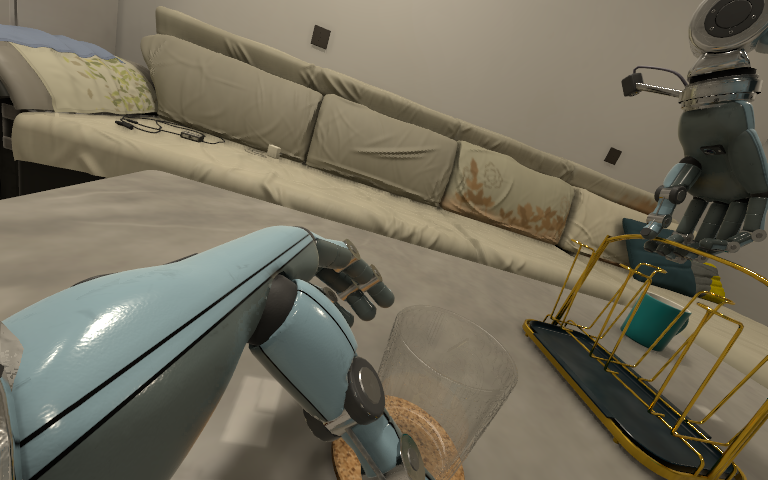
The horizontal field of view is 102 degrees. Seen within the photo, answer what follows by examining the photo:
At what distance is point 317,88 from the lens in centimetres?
158.9

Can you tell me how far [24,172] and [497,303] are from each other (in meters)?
1.360

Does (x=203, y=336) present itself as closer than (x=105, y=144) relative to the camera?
Yes

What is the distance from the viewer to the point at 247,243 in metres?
0.107

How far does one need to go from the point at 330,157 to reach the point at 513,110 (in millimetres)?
1217

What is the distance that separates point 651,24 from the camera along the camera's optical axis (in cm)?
183.7

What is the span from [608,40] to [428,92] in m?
1.110

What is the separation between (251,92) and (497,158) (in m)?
1.245

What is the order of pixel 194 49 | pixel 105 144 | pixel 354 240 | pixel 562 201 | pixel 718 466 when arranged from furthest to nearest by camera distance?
pixel 562 201 > pixel 194 49 > pixel 105 144 > pixel 354 240 > pixel 718 466

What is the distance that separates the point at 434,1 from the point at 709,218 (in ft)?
5.959

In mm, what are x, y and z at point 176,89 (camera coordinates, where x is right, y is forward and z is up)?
(-901, 1351, 653)

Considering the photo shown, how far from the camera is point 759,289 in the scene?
198.8 cm

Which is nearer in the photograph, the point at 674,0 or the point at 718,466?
the point at 718,466

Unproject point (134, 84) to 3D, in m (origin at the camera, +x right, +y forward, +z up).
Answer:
(-1.042, 1.299, 0.649)

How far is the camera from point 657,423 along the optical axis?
0.368 meters

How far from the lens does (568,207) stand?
5.732ft

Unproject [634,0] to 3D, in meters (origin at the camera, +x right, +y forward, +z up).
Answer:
(1.438, 1.786, 1.375)

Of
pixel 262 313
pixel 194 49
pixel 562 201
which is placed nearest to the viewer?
pixel 262 313

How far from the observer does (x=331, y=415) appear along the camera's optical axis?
107mm

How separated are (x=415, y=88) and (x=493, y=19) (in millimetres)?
560

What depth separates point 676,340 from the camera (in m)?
0.733

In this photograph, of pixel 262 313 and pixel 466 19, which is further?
pixel 466 19

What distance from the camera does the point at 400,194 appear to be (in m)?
1.580
